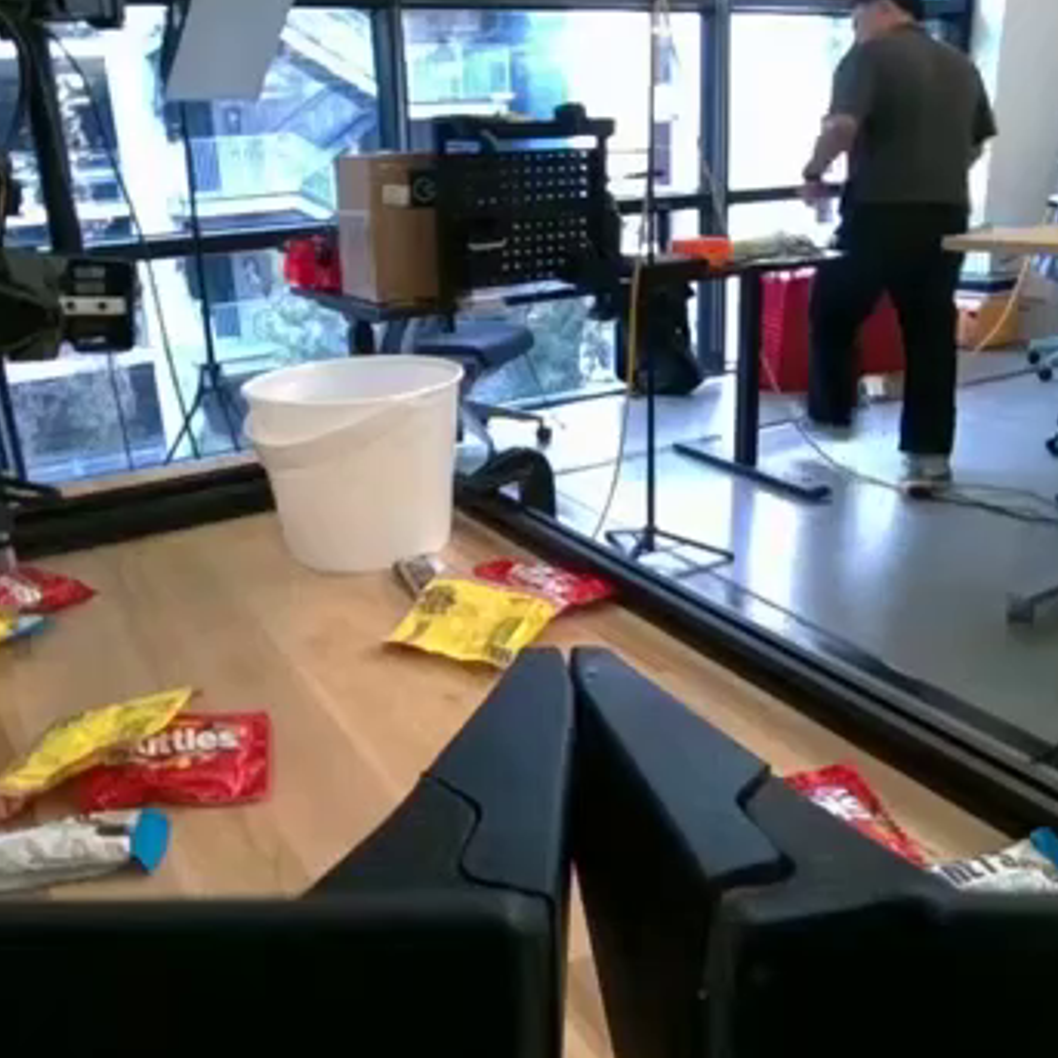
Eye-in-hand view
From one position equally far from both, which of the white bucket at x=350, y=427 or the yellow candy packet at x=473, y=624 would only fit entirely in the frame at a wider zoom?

the white bucket

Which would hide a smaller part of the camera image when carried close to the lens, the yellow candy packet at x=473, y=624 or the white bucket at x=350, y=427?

the yellow candy packet

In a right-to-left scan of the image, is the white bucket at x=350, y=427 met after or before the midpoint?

after

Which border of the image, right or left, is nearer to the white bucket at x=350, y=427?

left

